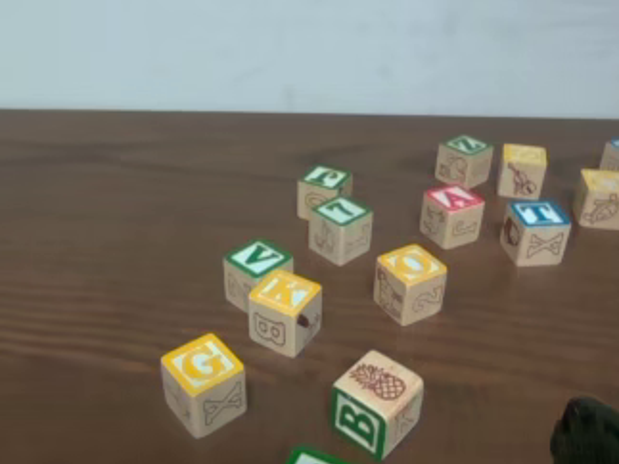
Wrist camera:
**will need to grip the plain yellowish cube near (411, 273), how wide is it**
~3.8 cm

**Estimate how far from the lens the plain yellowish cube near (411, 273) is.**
~34.4 cm

